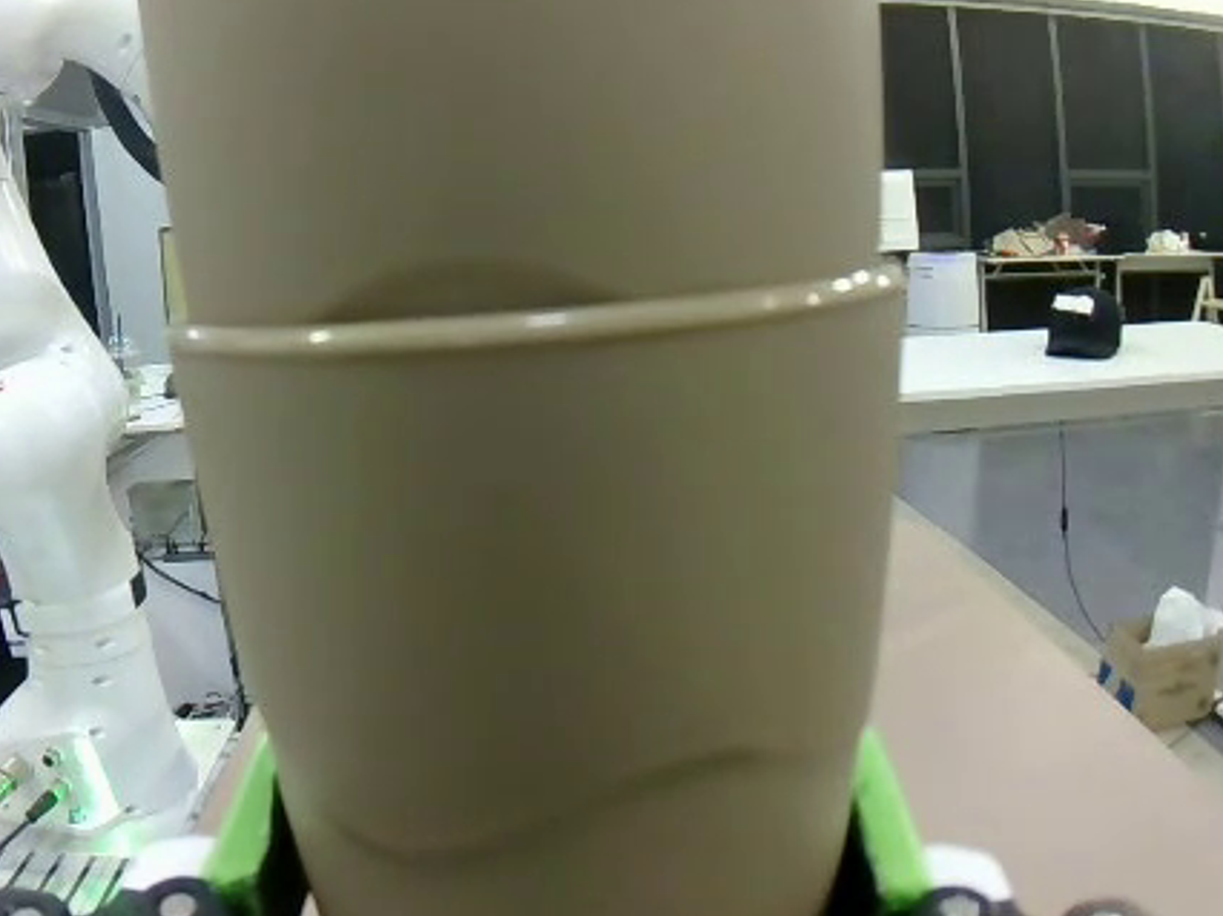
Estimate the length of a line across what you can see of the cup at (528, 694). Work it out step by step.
Physical size ≈ 6.6 cm
Edge pixels: (264, 716), (871, 666)
Size in the image = √((871 − 264)² + (716 − 666)²) = 609 px
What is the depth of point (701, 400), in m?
0.083
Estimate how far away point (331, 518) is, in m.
0.090
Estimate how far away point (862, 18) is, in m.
0.087
